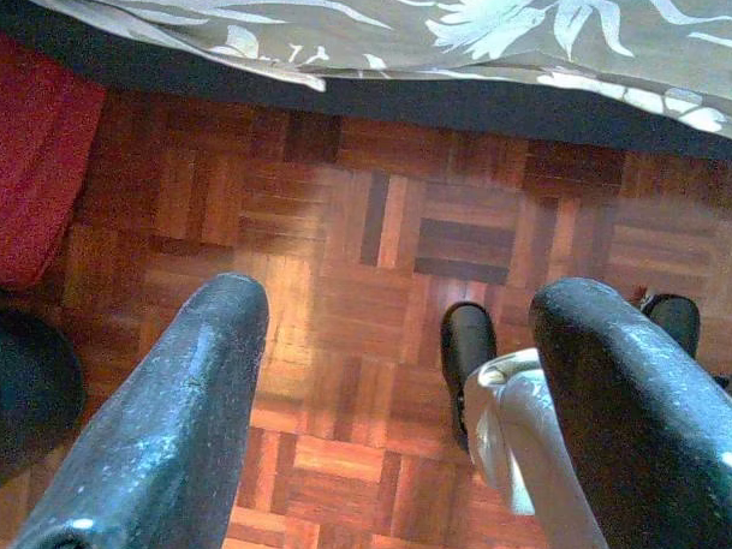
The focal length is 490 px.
Q: Which has more distance from the camera: pixel (346, 28) or pixel (357, 334)? Return JSON.
A: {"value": "pixel (357, 334)"}
Q: Give the depth of pixel (361, 458) relative to the camera. Report lengths in centimetres. Return JSON.
A: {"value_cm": 71.7}
Q: So how far away from us is pixel (427, 251) in this picture? Report lengths in centimetres. Return JSON.
A: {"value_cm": 68.8}
